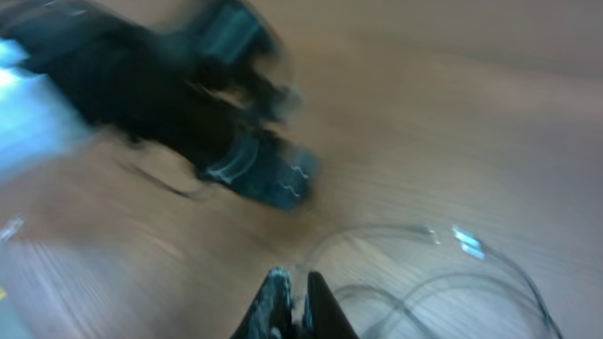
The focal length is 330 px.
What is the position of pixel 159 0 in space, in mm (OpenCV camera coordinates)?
(-376, -448, 860)

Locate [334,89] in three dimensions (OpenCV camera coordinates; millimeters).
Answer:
(63, -153, 627)

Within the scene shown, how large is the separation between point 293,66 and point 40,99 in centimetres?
56.4

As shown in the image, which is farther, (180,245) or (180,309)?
(180,245)

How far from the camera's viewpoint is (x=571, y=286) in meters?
0.38

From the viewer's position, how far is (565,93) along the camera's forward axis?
0.48m

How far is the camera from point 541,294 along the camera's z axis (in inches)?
15.03

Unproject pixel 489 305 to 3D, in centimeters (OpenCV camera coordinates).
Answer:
(22.8, 16.4, 39.4)

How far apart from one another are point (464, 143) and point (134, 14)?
852 millimetres

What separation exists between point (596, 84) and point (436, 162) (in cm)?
25.3

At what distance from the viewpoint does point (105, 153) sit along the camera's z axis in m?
0.77

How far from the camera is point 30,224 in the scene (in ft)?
2.44

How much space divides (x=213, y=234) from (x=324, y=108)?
30.1 cm

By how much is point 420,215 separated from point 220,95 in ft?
1.09

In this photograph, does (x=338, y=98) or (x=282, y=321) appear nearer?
(x=282, y=321)

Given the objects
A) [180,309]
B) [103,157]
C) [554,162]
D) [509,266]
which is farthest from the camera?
[103,157]

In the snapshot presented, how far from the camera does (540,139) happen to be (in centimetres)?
46.1

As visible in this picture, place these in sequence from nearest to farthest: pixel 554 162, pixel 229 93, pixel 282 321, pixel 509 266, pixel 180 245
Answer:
pixel 282 321, pixel 229 93, pixel 509 266, pixel 554 162, pixel 180 245

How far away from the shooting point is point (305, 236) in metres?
0.51

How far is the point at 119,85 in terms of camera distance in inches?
7.71

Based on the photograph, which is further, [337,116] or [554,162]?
[337,116]

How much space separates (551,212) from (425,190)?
156 mm

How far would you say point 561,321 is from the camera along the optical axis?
1.199 ft
